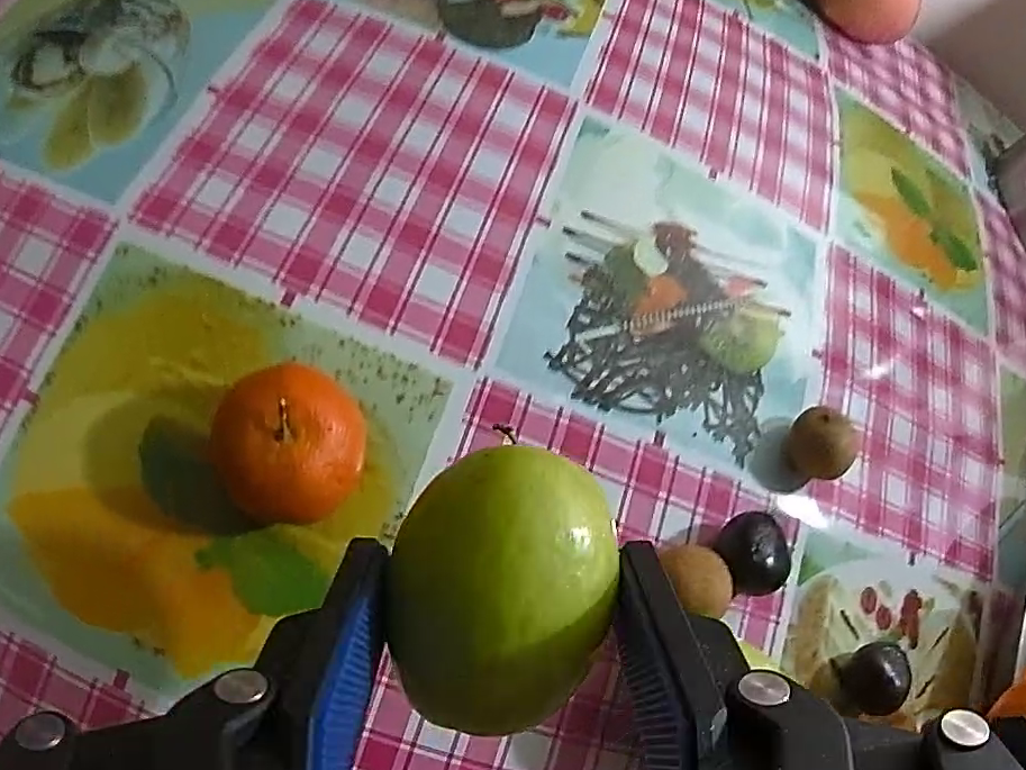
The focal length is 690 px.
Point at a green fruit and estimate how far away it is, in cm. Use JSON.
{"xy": [502, 574], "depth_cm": 9.6}
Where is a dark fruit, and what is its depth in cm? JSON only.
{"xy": [752, 544], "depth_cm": 18.4}
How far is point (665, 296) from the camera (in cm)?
23.2
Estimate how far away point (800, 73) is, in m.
0.307
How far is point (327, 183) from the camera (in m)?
0.212
